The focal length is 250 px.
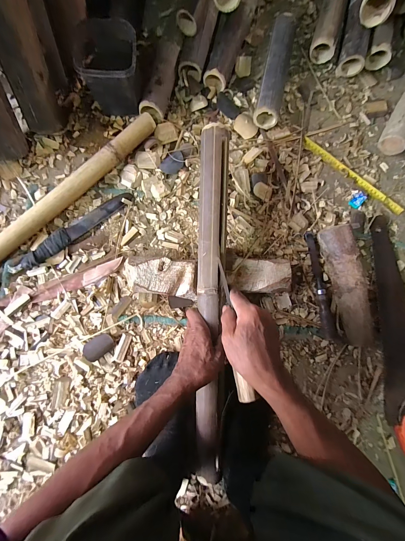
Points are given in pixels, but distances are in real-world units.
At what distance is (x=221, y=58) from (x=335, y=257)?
504mm

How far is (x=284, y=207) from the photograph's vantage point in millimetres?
570

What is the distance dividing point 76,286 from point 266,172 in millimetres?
490

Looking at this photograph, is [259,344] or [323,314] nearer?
[259,344]

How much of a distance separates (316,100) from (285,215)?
31.2 cm

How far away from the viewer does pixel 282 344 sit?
53.9 cm

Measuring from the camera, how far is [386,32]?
1.898 ft

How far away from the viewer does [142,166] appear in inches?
22.12

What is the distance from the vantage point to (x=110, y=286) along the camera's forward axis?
20.69 inches

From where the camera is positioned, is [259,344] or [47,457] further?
[47,457]

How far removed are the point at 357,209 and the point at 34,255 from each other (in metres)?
0.72

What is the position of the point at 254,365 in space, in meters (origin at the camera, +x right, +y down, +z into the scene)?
(0.068, 0.124, 0.326)

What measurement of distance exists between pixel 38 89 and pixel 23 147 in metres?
0.12

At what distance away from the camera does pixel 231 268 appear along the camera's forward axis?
0.50 m

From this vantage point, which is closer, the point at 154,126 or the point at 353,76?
the point at 154,126

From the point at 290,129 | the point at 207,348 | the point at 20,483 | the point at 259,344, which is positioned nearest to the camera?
the point at 259,344

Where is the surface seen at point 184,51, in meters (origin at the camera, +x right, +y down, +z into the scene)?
(-0.041, -0.490, 0.556)

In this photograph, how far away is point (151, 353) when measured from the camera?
51.8cm

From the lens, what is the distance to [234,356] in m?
0.34

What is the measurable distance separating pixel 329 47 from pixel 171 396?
2.719 ft

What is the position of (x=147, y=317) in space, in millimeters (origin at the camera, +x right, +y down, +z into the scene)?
(-117, 99, 526)

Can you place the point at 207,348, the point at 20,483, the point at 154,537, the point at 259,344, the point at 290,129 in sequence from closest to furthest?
1. the point at 154,537
2. the point at 259,344
3. the point at 207,348
4. the point at 20,483
5. the point at 290,129

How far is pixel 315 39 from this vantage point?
583 mm
